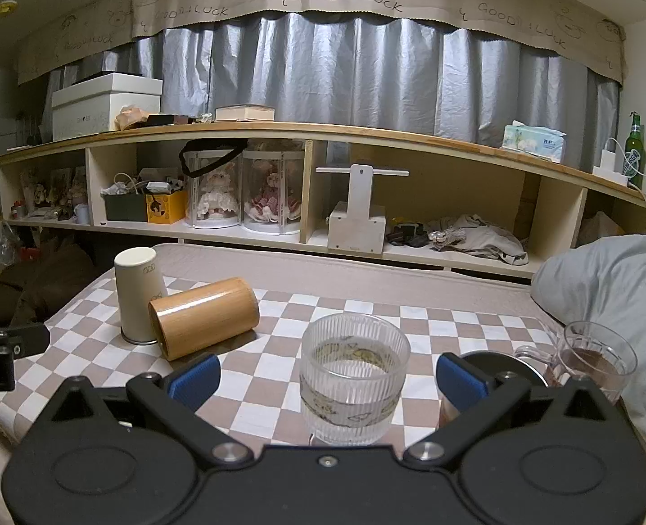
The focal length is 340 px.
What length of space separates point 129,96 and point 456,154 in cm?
94.4

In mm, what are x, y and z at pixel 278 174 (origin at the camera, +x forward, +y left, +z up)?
(862, 118, 231)

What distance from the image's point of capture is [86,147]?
804 millimetres

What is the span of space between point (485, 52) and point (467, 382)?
1144 mm

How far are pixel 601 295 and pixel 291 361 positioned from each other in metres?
0.586

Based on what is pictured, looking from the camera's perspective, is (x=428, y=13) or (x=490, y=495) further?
(x=428, y=13)

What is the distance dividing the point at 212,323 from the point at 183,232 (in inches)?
23.10

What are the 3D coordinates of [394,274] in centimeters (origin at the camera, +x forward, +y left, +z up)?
(73.2, -15.8, -2.6)

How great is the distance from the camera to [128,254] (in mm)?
374

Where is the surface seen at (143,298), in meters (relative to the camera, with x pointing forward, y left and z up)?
(0.367, 0.219, -0.043)

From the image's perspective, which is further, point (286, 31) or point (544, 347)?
point (286, 31)

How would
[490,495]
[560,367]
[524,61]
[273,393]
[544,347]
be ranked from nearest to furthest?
[490,495] → [560,367] → [273,393] → [544,347] → [524,61]

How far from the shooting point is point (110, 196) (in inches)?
36.07

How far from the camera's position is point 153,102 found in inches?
37.15

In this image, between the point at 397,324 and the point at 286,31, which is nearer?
the point at 397,324

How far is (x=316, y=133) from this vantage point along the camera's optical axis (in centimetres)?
71.7

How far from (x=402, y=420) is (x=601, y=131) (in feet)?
4.138

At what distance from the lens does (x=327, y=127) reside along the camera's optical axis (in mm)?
710

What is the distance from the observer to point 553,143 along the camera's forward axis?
0.706 metres

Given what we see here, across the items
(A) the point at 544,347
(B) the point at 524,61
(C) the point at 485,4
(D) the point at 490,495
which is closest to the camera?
(D) the point at 490,495

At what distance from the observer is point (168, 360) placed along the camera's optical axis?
35.3 centimetres

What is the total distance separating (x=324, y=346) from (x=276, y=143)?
71.0cm

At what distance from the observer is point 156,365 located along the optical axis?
347 mm
